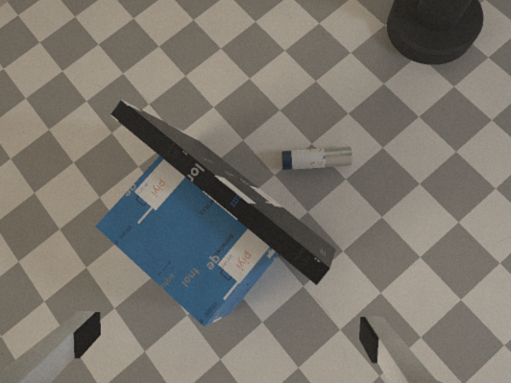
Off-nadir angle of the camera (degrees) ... 15
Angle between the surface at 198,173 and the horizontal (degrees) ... 13
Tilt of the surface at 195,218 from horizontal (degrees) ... 0
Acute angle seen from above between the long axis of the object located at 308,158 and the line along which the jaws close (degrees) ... 4
